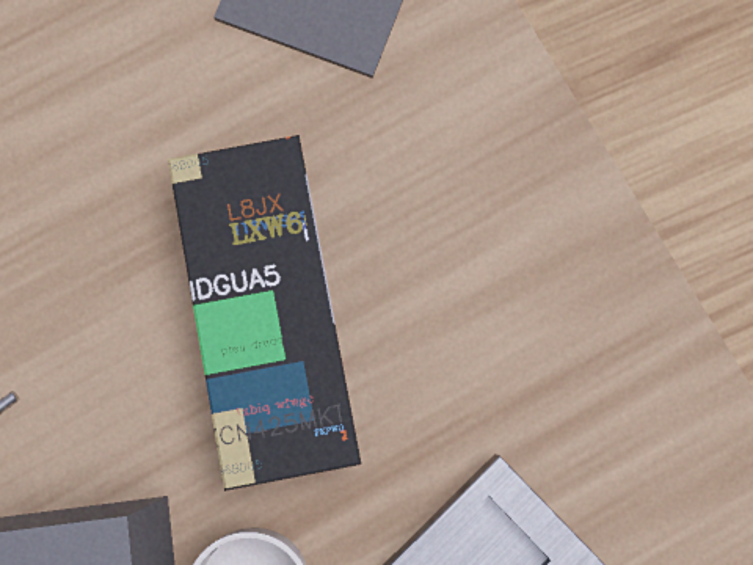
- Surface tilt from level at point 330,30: 0 deg
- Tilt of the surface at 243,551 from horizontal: 0 deg
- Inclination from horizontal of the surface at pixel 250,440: 0 deg
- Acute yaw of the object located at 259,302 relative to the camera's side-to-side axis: 79 deg
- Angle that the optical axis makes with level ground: 82 deg
